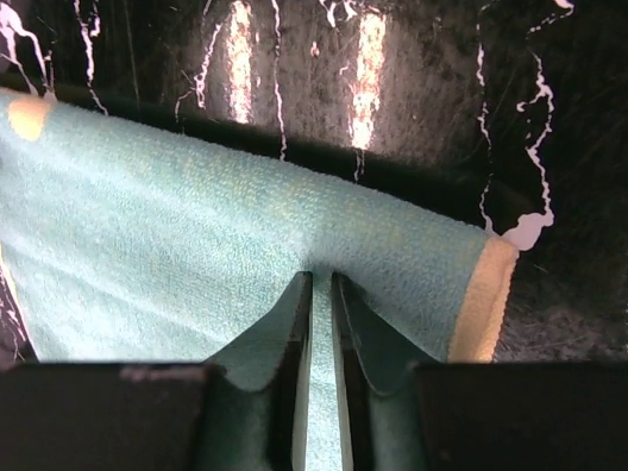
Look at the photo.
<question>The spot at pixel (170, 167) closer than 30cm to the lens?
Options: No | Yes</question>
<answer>Yes</answer>
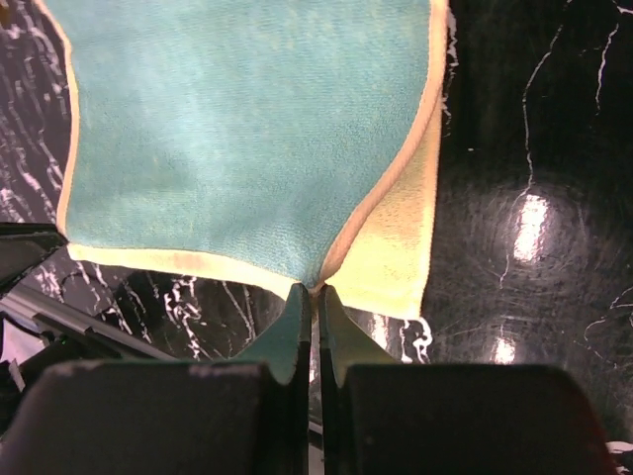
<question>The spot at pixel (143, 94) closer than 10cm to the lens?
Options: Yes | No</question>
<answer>No</answer>
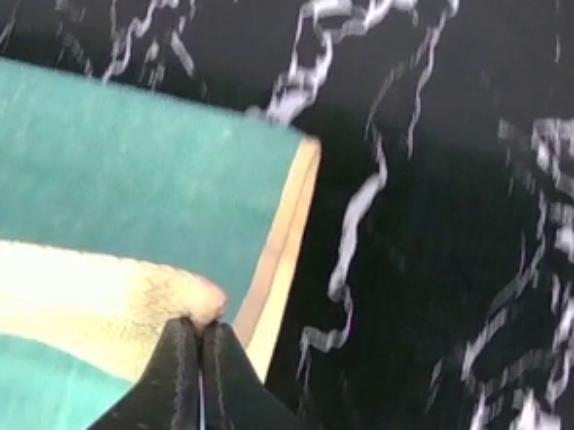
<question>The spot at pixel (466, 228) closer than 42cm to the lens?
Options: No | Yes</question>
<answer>Yes</answer>
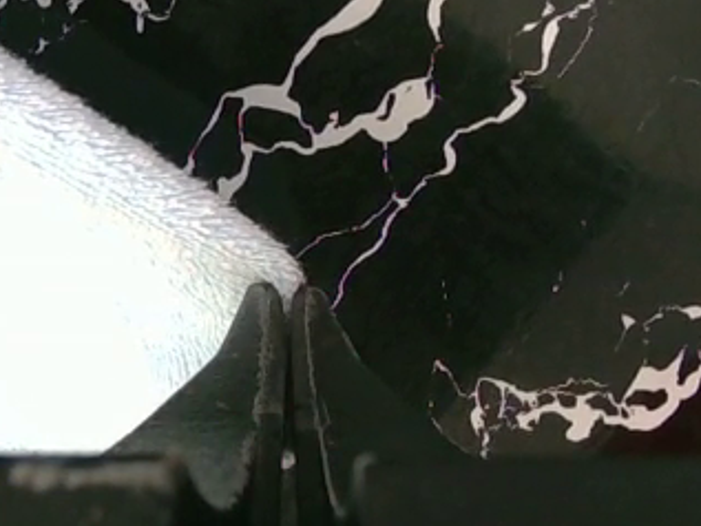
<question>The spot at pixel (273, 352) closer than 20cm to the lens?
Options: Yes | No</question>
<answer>Yes</answer>
